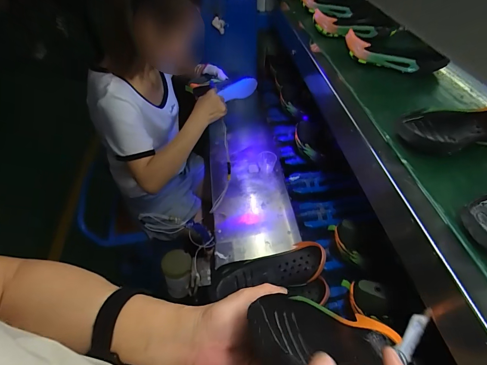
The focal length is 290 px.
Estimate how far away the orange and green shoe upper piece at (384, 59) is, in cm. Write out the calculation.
Edges: (345, 37), (418, 70)
Physical span ≈ 17.8 cm
Apparent span = √((418 − 345)² + (70 − 37)²) = 80 px
Distance from the camera = focal length × physical span / apparent span = 290 × 17.8 / 80 = 64.5 cm
